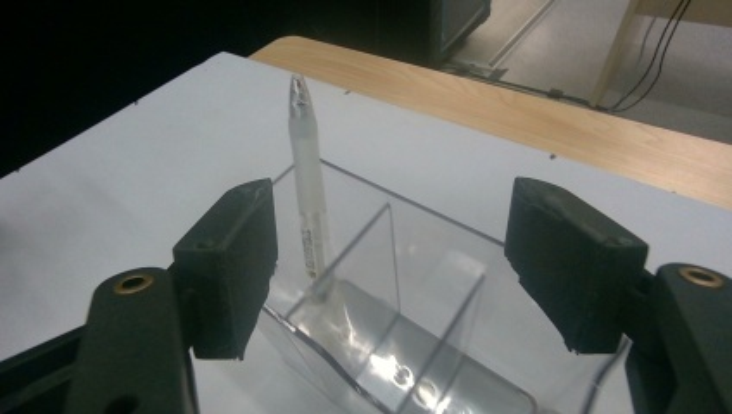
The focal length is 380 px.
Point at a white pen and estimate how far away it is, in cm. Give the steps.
Pixel: (308, 181)
Endpoints: (296, 74), (320, 274)
Apparent size = √((320 - 296)² + (274 - 74)²) = 201 px
True size ≈ 8.4 cm
Depth = focal length · true size / apparent size = 380 · 8.4 / 201 = 15.9 cm
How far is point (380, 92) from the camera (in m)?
0.407
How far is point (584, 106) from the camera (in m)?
1.425
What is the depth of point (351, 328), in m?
0.214
